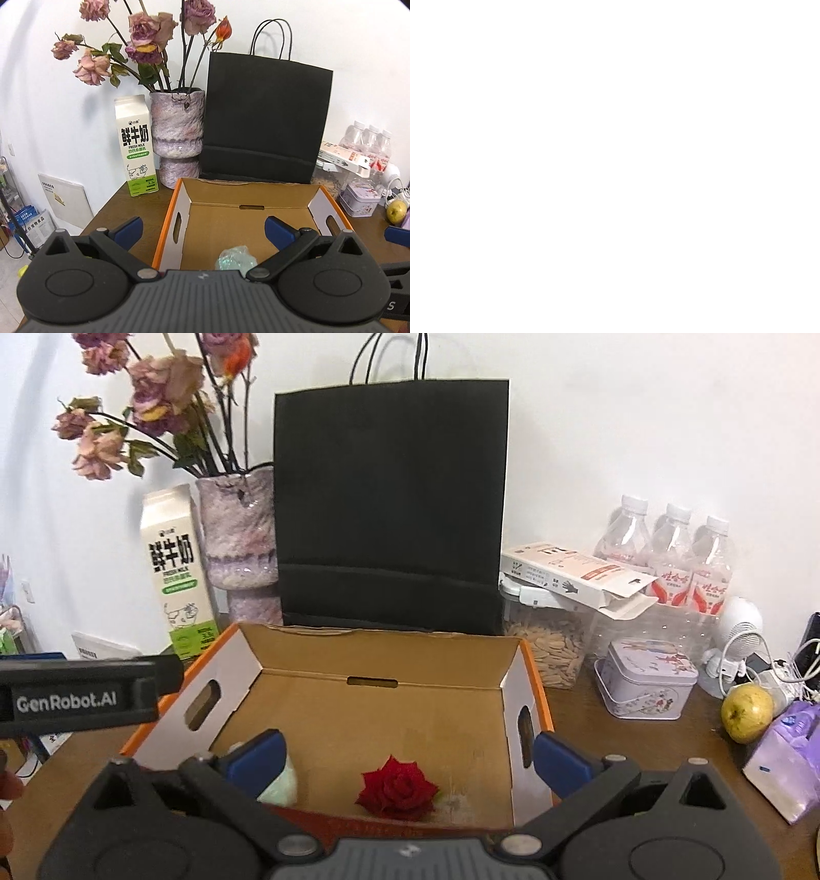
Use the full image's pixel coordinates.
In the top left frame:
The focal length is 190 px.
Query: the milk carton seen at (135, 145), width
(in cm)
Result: 7.1 cm
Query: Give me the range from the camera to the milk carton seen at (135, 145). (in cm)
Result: 39.4 cm
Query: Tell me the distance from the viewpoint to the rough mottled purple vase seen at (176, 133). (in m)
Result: 0.392 m
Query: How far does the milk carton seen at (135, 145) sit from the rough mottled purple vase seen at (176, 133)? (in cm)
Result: 9.4 cm
